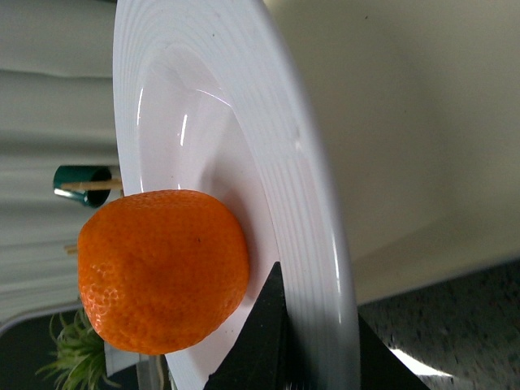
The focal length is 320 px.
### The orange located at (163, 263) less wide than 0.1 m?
Yes.

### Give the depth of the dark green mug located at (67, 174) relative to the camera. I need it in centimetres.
About 49.2 cm.

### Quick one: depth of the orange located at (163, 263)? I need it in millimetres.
Around 120 mm.

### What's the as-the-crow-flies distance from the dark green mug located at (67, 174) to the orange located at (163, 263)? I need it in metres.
About 0.457 m apart.

